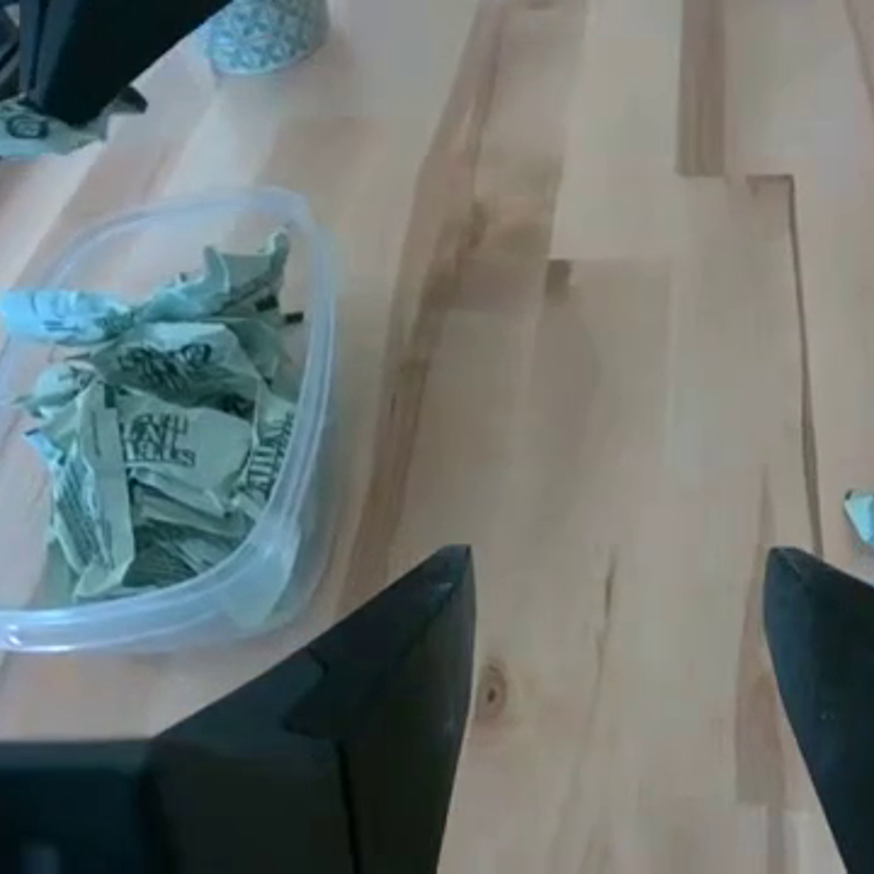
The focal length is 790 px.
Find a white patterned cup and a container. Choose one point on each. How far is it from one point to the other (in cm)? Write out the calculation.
White patterned cup: at (265, 35), depth ≈ 36.0 cm
Container: at (142, 246), depth ≈ 31.6 cm
Difference across the image ≈ 11.4 cm
Depth difference = 36.0 - 31.6 = 4.4 cm
Total distance = √(difference across the image² + depth difference²) = √(11.4² + 4.4²) = 12.2 cm
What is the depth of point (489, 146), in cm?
32.1
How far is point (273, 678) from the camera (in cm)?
6.8
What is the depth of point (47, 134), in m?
0.182
